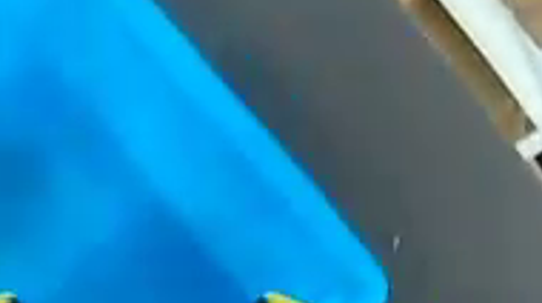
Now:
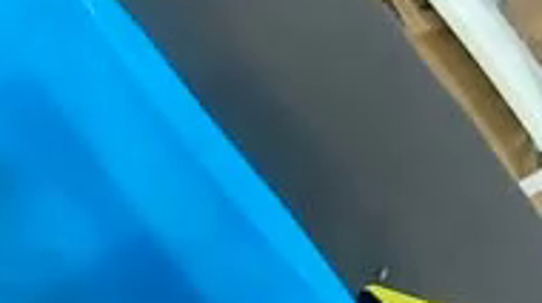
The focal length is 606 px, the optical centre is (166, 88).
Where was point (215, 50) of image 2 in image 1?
[226, 28]
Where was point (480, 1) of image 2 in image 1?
out of view
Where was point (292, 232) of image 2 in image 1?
[324, 207]
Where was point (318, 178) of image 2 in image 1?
[332, 152]
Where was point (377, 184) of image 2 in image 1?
[389, 155]
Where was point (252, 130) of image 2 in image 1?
[267, 106]
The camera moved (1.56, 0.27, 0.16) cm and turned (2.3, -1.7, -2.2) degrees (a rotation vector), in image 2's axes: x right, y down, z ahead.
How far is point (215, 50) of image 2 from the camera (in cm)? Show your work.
Same point in image 1: (226, 28)
Lens distortion: small
Corrected for the turn = (226, 28) rotated by (-2.3, 1.7, 2.2) degrees = (246, 55)
Shift in x = 246 - 215 = 31 px
Pixels from centre = 246 - 166 = 80 px
Depth = (focal length * move right - pixels from centre * move ahead) / shift = (606 * 1.56 - 80 * 0.16) / 31 = (945.36 - 12.8) / 31 = 932.56 / 31 = 30.1 cm
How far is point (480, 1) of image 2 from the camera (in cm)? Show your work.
Same point in image 1: out of view, so can't triangulate
Estimated depth ≈ 139.1 cm
